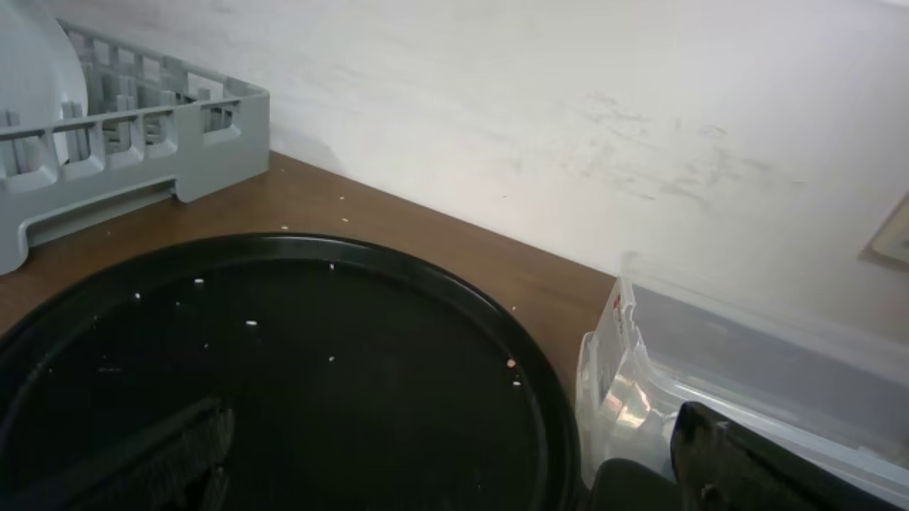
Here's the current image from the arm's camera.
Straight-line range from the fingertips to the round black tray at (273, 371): 0.261 m.
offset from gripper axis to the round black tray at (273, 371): 0.125 m left and 0.136 m down.
